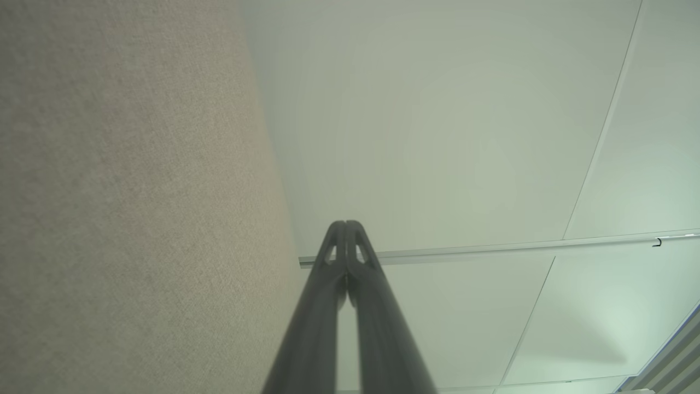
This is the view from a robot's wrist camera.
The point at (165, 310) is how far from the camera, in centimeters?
18.8 cm from the camera.

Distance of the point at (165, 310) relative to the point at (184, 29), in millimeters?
approx 234 mm

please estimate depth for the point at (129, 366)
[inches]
The camera is 6.3 in from the point at (129, 366).

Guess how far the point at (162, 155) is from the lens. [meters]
Approximately 0.190 m.

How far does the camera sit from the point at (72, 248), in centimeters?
I'd say 12.9 cm.

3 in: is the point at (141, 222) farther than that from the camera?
Yes.

